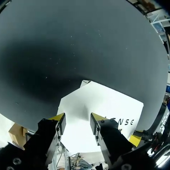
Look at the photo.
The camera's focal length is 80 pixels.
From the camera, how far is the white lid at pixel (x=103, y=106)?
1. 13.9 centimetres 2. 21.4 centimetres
1
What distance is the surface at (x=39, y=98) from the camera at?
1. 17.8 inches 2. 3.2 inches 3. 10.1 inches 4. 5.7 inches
4
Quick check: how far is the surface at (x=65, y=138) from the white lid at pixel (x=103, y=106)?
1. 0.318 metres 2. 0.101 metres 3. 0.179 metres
2
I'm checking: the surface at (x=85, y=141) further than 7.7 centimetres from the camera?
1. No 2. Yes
2
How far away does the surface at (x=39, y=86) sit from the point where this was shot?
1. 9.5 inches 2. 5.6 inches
2
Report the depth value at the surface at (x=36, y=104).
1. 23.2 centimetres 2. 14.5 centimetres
2
